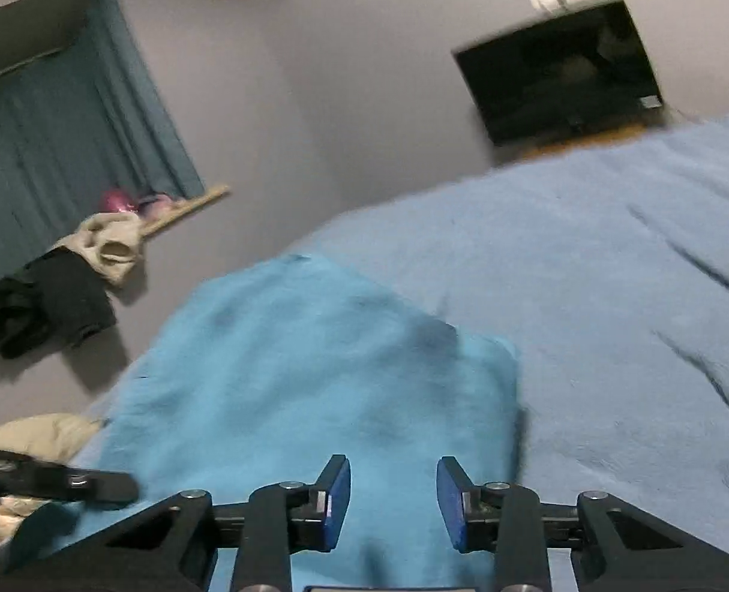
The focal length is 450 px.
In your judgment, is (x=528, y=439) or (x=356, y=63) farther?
(x=356, y=63)

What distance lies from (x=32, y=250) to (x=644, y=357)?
2368mm

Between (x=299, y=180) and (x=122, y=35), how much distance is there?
140.3 cm

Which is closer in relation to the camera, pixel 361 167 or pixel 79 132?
pixel 79 132

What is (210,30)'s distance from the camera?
2183mm

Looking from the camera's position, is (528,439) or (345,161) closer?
(528,439)

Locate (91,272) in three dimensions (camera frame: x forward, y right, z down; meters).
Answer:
(1.651, -1.167, -0.143)

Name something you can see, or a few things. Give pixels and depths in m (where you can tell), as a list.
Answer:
- blanket [657,300]: 0.371 m
- curtain [29,140]

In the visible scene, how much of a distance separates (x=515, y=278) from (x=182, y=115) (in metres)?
2.169

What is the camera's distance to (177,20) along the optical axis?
81.06 inches

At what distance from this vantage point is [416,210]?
3.629 ft

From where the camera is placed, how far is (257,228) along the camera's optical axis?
2.364 m

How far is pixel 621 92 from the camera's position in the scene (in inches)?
52.06

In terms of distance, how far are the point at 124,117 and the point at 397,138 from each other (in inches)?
57.50

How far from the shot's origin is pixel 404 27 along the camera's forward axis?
1.881 m

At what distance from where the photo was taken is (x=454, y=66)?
1852mm

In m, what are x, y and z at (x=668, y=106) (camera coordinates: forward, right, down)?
(1.304, 1.126, -0.782)

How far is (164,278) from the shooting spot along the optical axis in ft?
6.622
